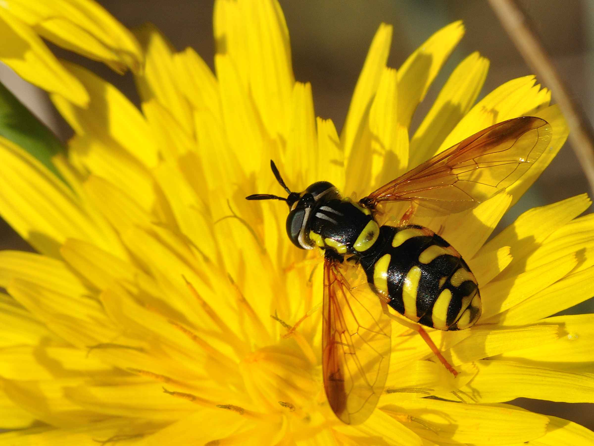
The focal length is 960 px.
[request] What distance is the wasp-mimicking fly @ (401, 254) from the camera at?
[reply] Approx. 0.052 m
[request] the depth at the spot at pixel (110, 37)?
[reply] Approx. 0.051 m
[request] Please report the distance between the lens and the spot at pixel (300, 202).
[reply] Approx. 0.053 m
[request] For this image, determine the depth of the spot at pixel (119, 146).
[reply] Approx. 0.060 m
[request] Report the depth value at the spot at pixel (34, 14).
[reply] Approx. 0.048 m
